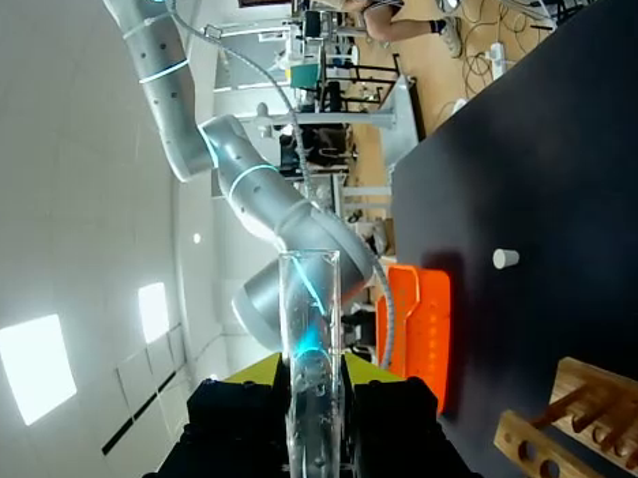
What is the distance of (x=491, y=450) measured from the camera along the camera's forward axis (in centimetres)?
26.2

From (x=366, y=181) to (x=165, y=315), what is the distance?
3045 mm

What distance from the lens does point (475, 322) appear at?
357 millimetres

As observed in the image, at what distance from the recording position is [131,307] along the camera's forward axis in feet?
7.64

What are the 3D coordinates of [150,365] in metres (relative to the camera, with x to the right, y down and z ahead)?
(-1.779, 1.340, 2.480)

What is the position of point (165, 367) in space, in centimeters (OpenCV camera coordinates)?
(-179.8, 150.5, 282.3)

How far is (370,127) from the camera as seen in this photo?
341.8 cm

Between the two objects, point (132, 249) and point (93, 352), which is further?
point (132, 249)

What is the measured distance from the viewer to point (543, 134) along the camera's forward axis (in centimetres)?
20.9

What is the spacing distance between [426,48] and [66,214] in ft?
9.45

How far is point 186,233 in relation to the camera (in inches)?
150.13

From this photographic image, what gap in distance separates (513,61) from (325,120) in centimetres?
162.4

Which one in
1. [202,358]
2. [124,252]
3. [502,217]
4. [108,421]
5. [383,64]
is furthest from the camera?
[202,358]

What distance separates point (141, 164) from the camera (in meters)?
2.67

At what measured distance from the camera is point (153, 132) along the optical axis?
2.90 m

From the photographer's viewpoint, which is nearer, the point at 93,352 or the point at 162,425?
the point at 93,352

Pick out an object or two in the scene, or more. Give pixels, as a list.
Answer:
- test tube (310, 301)

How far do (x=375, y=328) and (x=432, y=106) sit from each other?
1.79 m
